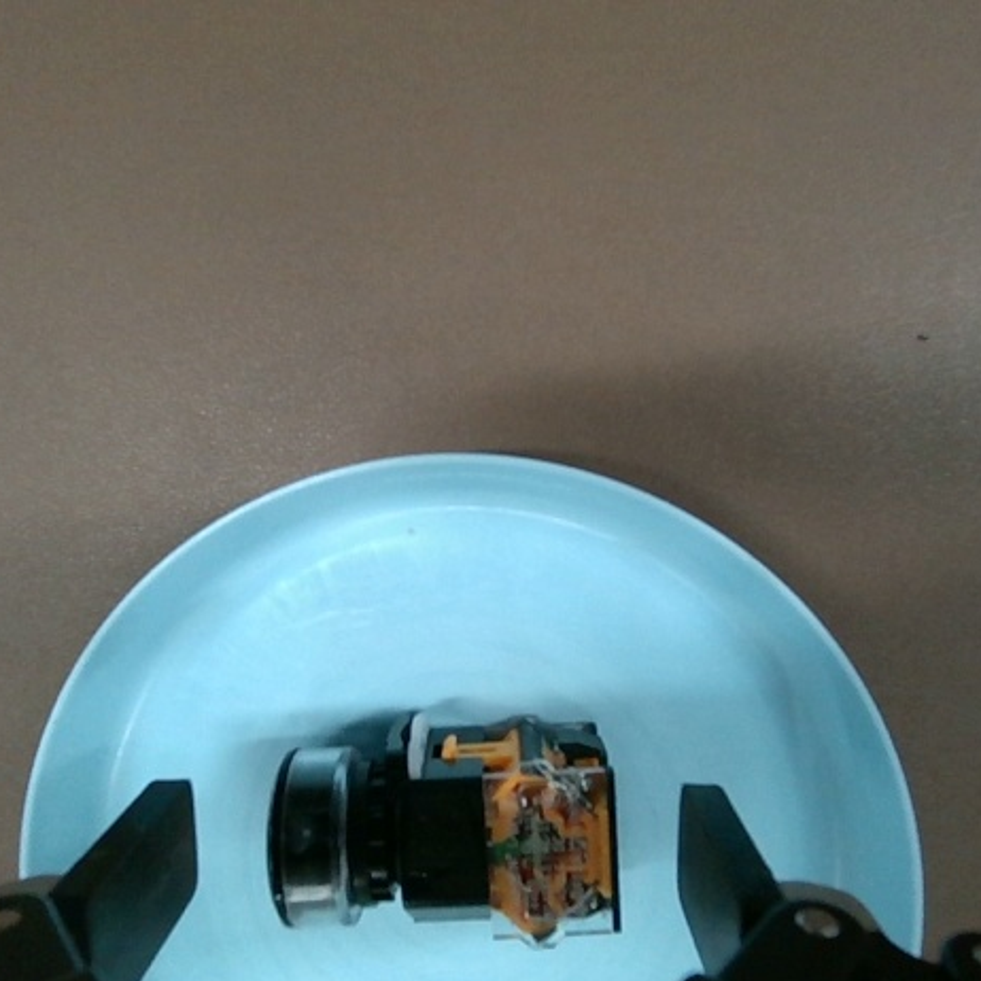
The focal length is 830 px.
Is a light blue plate in the frame? True or false? true
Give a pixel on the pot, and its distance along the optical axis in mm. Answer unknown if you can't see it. unknown
Tell me the sideways offset of the orange switch near (451, 852) relative to the end effector. Answer unknown if you can't see it. right 3 mm
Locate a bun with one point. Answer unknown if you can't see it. unknown
